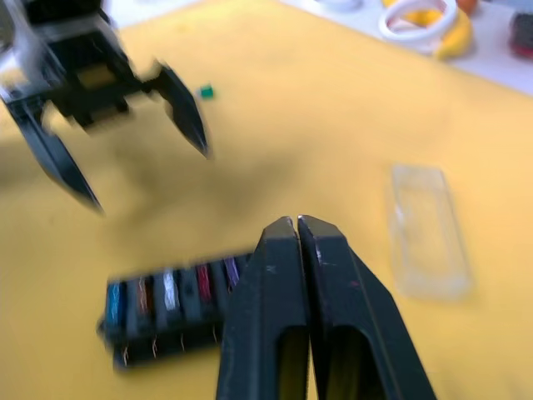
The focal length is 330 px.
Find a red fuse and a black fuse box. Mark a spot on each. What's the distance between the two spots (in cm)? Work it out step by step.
Red fuse: pixel (204, 287), depth ≈ 17.4 cm
Black fuse box: pixel (163, 312), depth ≈ 16.7 cm
Offset across the image ≈ 2.3 cm
Depth offset = 17.4 - 16.7 = 0.7 cm
Straight-line distance = √(offset across the image² + depth offset²) = √(2.3² + 0.7²) = 2.4 cm
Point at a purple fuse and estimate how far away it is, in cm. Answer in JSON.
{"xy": [231, 272], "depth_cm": 17.9}
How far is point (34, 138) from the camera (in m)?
0.183
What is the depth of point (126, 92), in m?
0.222
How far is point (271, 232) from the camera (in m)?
0.079
